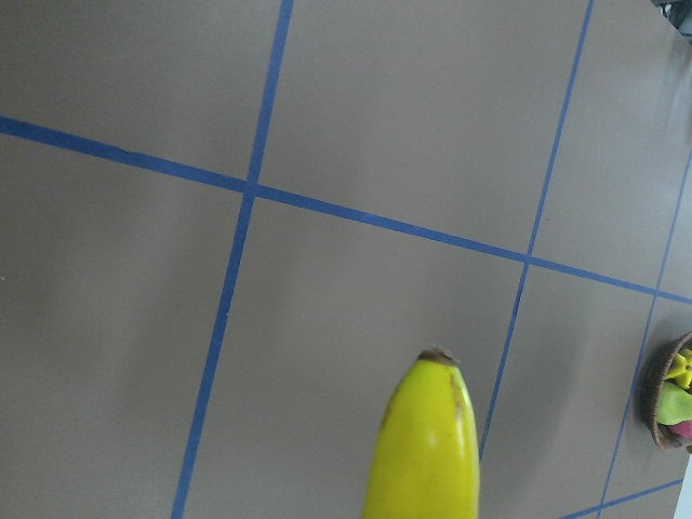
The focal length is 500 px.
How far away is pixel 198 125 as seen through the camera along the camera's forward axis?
1.216 ft

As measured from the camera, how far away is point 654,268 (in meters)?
0.85

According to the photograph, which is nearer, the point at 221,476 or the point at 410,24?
the point at 221,476

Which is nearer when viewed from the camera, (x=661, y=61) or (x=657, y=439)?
(x=661, y=61)

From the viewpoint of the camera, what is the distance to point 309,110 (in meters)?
0.42

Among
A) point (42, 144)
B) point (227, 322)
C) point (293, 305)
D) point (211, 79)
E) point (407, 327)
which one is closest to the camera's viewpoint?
point (42, 144)

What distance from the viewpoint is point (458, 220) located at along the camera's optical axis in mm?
552

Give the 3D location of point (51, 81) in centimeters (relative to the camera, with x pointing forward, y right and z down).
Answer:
(31.3, -18.5, -11.3)

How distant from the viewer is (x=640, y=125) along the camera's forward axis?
2.445 ft

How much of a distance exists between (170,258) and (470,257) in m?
0.34

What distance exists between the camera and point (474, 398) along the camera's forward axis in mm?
622

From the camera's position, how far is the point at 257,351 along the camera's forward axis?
1.417 ft

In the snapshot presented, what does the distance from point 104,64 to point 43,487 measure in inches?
11.58

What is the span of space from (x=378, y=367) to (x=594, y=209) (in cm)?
41.3

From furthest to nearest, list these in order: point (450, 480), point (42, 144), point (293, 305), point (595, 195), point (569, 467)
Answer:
point (569, 467), point (595, 195), point (293, 305), point (42, 144), point (450, 480)

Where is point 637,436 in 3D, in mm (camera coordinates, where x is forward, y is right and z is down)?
(933, 544, 326)

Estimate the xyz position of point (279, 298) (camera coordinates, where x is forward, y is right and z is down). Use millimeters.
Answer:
(436, -58, 32)

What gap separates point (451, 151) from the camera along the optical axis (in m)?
0.53

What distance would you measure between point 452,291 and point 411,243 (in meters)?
0.09

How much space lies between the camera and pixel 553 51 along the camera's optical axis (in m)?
0.60

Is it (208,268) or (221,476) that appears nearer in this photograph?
(208,268)

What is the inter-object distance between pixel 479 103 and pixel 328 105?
195 millimetres

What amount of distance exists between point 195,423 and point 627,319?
28.45 inches
